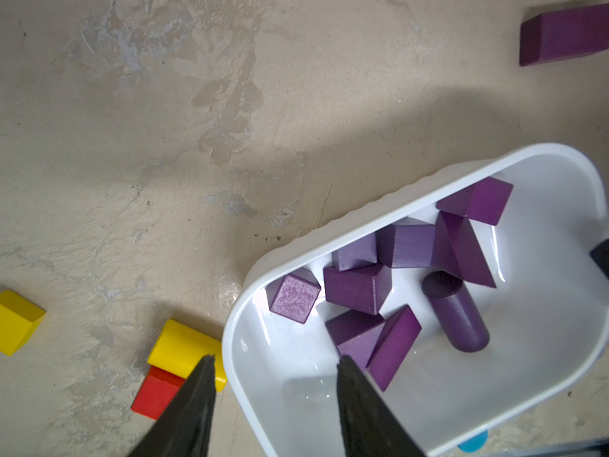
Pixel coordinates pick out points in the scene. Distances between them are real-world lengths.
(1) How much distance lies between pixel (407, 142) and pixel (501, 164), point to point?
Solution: 0.070 meters
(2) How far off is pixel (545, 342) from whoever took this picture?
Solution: 0.217 meters
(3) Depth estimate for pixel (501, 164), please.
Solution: 0.150 meters
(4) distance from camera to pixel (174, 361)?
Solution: 0.170 meters
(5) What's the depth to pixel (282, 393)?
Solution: 0.217 meters
